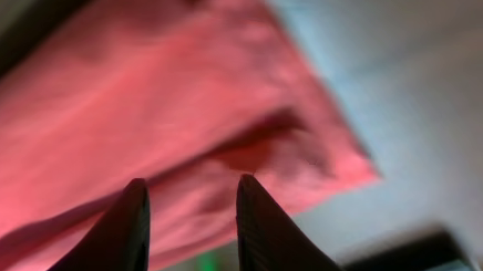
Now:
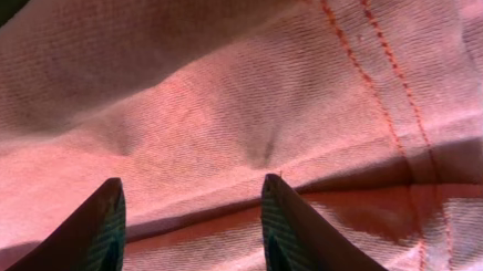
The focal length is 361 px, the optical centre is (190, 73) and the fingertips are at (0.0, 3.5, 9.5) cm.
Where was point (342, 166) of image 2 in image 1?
[227, 134]
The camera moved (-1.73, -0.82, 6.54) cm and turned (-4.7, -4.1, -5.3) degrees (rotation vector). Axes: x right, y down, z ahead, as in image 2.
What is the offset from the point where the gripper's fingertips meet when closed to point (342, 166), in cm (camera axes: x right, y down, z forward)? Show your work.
In image 1: (227, 134)
Lens distortion: small
Corrected for the turn = (227, 134) rotated by (4.7, 4.1, 5.3) degrees = (248, 109)
Disparity in x = 248 - 342 = -94 px
Pixels from centre = 248 - 190 = 58 px
Depth = (focal length * move right - pixels from centre * move ahead) / disparity = (361 * (-1.73) - 58 * 6.54) / (-94) = (-624.53 - 379.32) / (-94) = -1003.85 / (-94) = 10.7 cm
Right of the camera = (x - centre x) * depth / focal length = (342 - 190) * 10.7 / 361 = 4.5 cm
Down from the camera = (y - centre y) * depth / focal length = (166 - 73) * 10.7 / 361 = 2.8 cm
From the fingertips = (right, down, depth) - fingertips = (4.5, 2.8, 10.7) - (0.0, 3.5, 9.5) = (4.5, -0.7, 1.2) cm
Would the fingertips close on that exact spot? maybe
